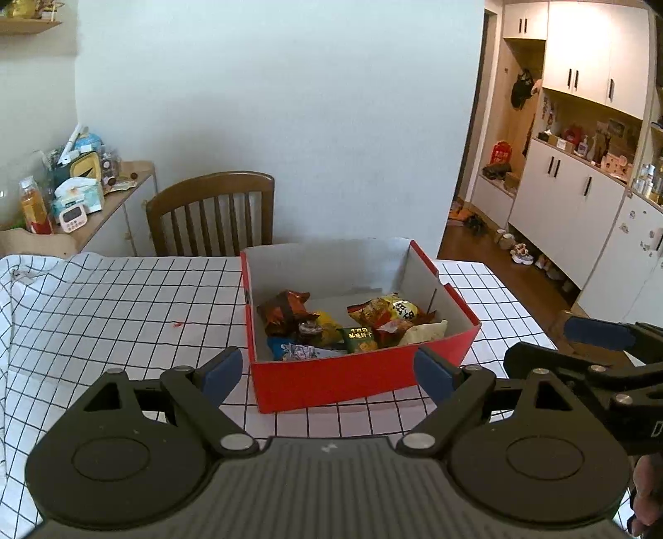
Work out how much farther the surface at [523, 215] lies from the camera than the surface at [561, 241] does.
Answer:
Approximately 39.1 centimetres
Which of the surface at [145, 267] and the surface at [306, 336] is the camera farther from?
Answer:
The surface at [145, 267]
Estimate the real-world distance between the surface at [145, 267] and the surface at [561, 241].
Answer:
Approximately 242.2 centimetres
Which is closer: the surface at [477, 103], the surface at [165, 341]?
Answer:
The surface at [165, 341]
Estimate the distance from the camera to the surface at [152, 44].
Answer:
Approximately 74.0 centimetres
